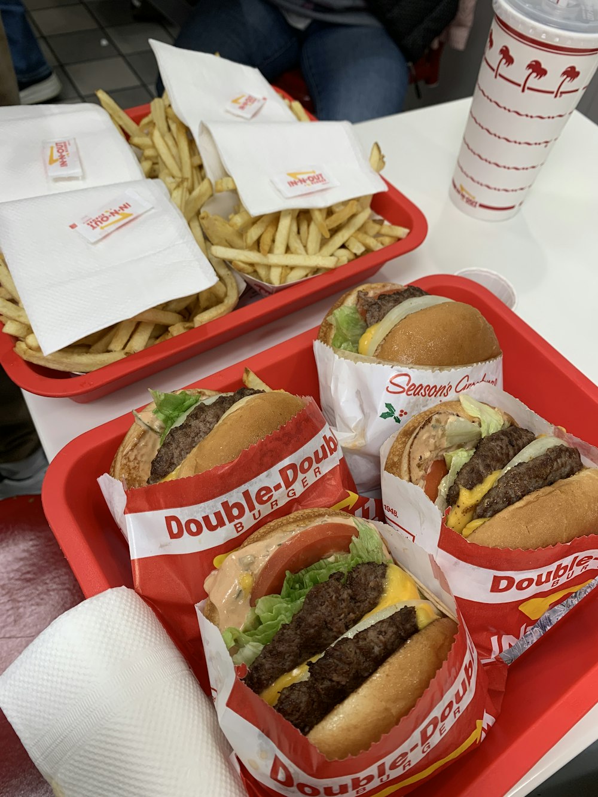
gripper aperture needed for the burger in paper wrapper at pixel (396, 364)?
10.2 cm
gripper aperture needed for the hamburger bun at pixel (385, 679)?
9.4 cm
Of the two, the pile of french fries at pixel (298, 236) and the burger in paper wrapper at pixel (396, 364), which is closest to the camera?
The burger in paper wrapper
